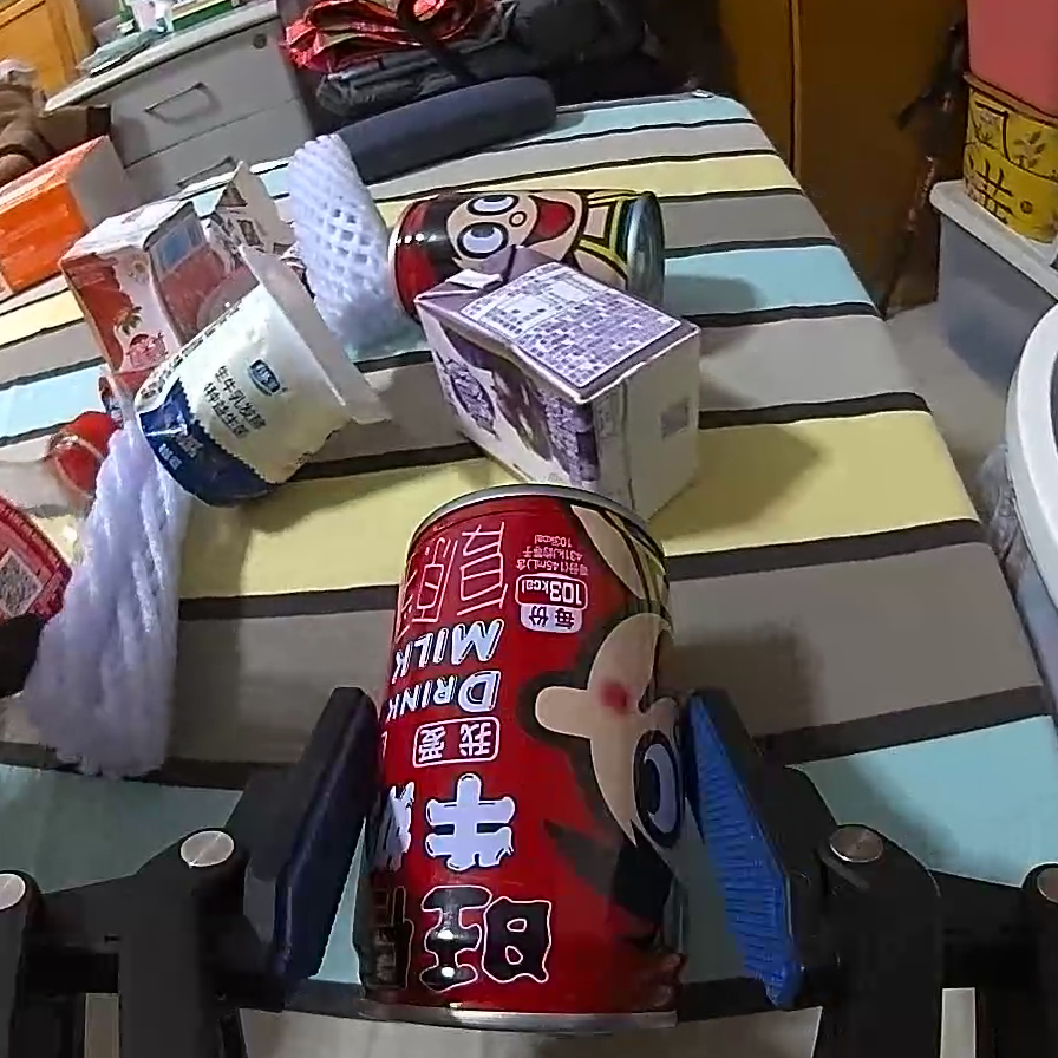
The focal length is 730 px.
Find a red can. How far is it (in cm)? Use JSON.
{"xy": [527, 812], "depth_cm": 8.5}
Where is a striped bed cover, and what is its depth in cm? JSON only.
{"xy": [842, 593], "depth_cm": 16.2}
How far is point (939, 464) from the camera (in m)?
0.18
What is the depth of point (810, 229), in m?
0.27
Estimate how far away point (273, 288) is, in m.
0.19
